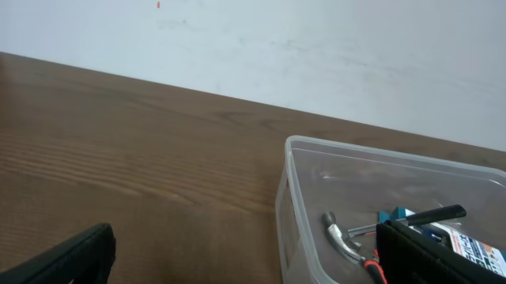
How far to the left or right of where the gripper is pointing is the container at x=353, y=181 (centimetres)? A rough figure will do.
13 cm to the right.

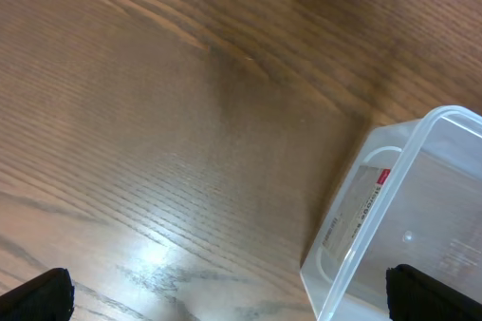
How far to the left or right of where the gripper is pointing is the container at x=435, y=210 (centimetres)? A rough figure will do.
19 cm to the right.

